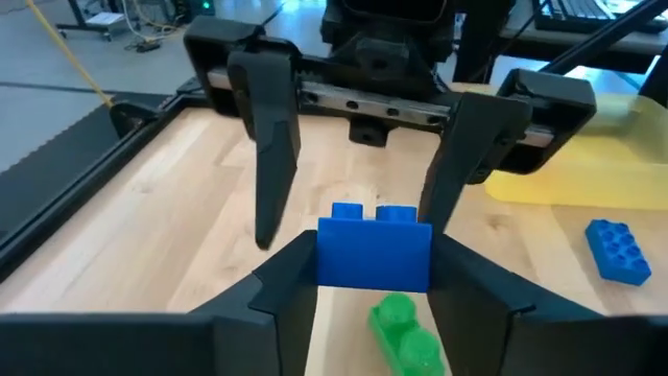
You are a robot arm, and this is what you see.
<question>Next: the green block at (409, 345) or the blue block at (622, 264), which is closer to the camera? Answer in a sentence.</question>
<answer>Of the two, the green block at (409, 345) and the blue block at (622, 264), the one nearest the camera is the green block.</answer>
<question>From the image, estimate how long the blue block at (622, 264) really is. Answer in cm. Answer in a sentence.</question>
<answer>The physical length of the blue block at (622, 264) comes to roughly 6.2 centimetres.</answer>
